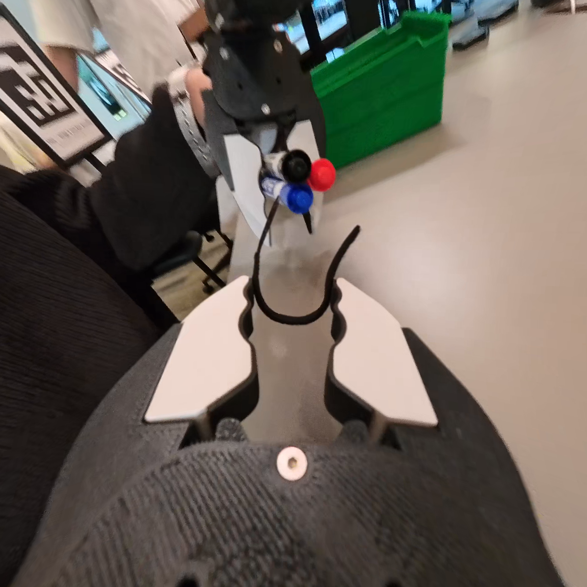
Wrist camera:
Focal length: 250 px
Input: Is the camera more than 10 cm away from the beige table located at (444, 286)? Write 1 for yes and 0 for no.
Output: 1
Input: Estimate depth: the black strap located at (292, 320). Answer in cm.
Output: about 13.8 cm
Input: Is the stool located at (190, 251) less than 80 cm from the camera? Write 1 for yes and 0 for no.
Output: 1
Input: How far are the black-and-white sign located at (38, 95) and the stool located at (190, 251) from each other? Answer in cm.
Output: about 67.8 cm
Input: Tell me how far it is between the green bin located at (381, 95) and the beige table located at (444, 286). Answer in cm.
Output: about 27.5 cm
Input: Camera-wise, the black-and-white sign located at (38, 95) or the green bin located at (381, 95), which is closer?
Output: the green bin
Input: What's the z-distance of the surface at (208, 575) from the camera? Answer in cm.
Output: about 3.8 cm
